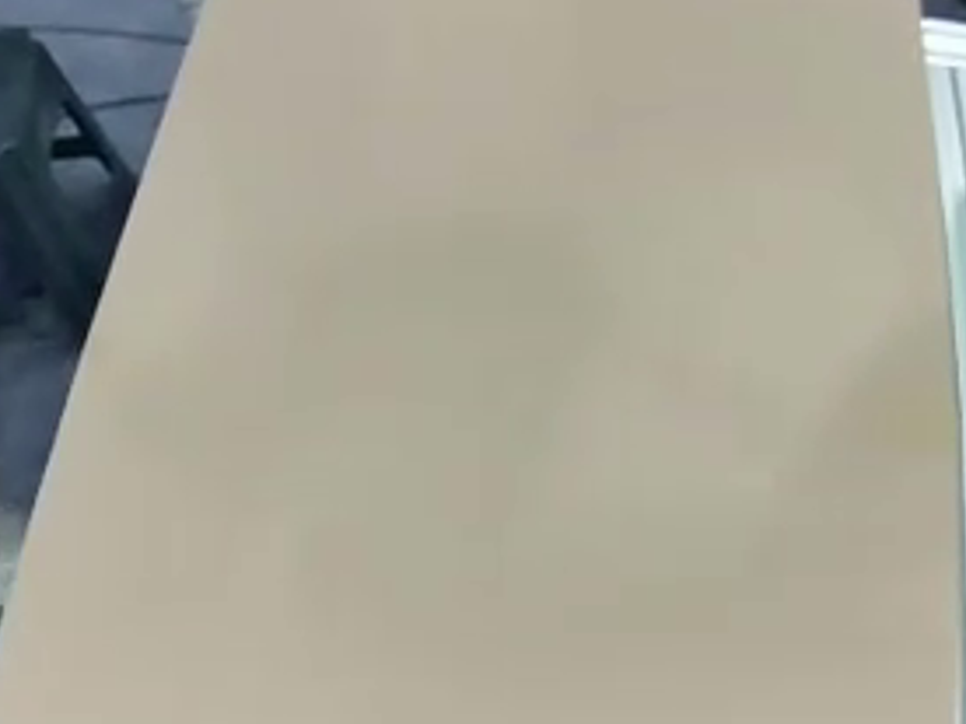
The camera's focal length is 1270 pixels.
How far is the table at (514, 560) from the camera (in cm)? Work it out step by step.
True span ≈ 60.2 cm
Edges: (27, 557), (962, 563)
Apparent span = √((962 − 27)² + (563 − 557)²) = 935 px
Depth = focal length × true span ÷ apparent span = 1270 × 60.2 ÷ 935 = 81.8 cm
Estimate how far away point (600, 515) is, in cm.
78.3
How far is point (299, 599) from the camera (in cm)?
78.1
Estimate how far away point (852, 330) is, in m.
0.821
